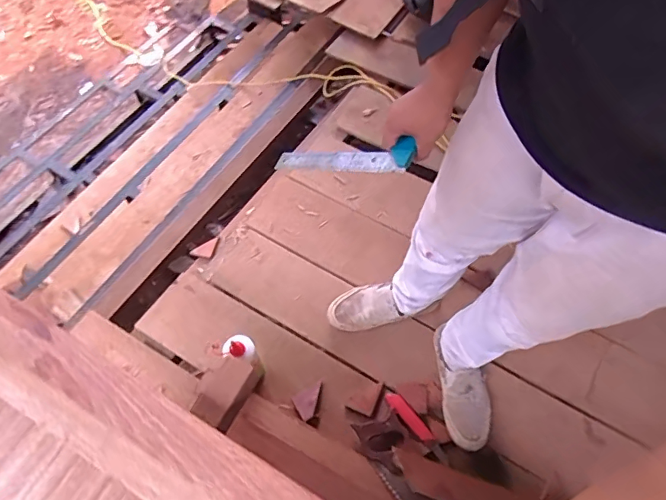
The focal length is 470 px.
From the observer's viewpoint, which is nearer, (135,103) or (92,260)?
(92,260)

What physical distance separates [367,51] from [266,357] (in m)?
1.096

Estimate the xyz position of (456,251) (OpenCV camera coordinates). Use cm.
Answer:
(20.5, 0.2, 78.8)

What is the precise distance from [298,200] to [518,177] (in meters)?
0.814

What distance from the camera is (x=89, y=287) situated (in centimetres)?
147.8

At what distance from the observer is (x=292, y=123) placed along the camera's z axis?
1652 mm

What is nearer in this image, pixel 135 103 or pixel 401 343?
pixel 401 343

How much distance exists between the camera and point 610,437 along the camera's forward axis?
1037 mm

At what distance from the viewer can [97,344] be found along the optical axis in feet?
3.701

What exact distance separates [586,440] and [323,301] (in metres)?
0.678

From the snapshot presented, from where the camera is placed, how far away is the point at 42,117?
2.355 metres

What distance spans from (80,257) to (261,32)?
1.323 m

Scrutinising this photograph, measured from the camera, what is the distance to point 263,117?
172.3 centimetres

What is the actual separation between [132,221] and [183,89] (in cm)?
80.4

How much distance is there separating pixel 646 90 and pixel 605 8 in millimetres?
44

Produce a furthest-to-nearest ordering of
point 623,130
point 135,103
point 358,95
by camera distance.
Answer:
point 135,103, point 358,95, point 623,130

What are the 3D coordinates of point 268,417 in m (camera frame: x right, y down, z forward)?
(-0.144, 0.374, 1.058)

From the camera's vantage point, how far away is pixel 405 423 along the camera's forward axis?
1078 mm

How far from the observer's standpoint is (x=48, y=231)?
1730mm

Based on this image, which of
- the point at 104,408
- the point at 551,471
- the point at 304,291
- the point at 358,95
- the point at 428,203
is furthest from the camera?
the point at 358,95

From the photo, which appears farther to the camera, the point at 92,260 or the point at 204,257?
the point at 92,260

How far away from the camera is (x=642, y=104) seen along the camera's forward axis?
232 millimetres

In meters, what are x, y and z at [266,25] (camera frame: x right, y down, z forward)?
(-0.314, -1.066, 2.252)
